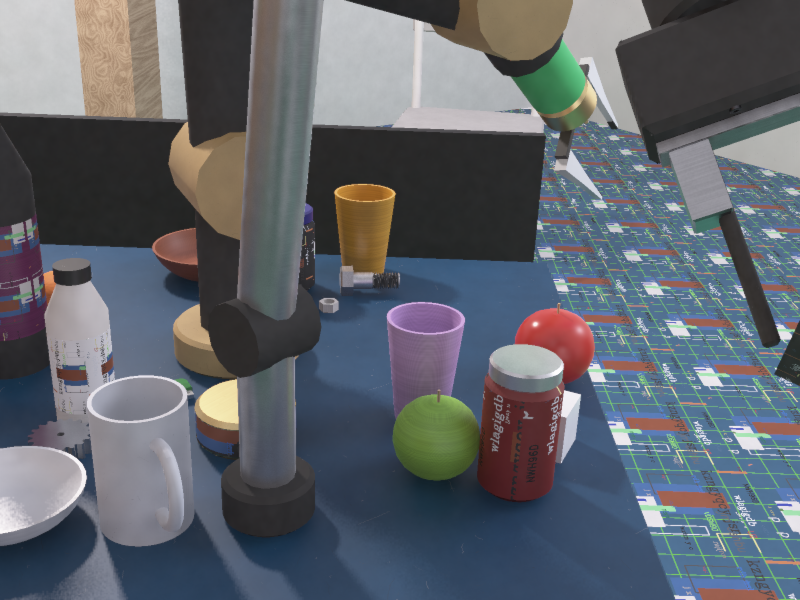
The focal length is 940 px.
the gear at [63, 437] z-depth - 769mm
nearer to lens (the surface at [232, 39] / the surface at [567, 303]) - The surface at [232, 39]
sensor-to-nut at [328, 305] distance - 1048mm
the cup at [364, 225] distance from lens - 1113mm
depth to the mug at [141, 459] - 640mm
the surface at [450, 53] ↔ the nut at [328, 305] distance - 4069mm
